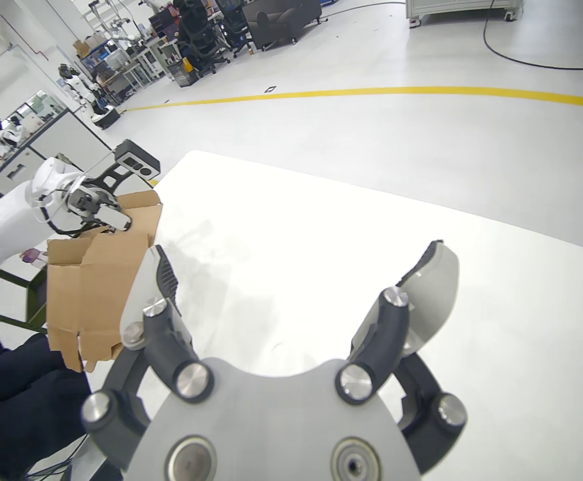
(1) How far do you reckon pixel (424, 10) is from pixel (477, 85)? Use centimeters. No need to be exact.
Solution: 143 cm
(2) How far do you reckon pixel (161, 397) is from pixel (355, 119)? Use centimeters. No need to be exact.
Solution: 177 cm
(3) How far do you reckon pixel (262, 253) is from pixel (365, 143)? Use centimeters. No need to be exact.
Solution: 126 cm
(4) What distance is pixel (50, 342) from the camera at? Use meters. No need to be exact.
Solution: 0.25 m
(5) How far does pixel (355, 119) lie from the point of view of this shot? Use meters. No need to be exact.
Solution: 1.54 m
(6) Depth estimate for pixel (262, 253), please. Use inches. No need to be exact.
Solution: 16 in
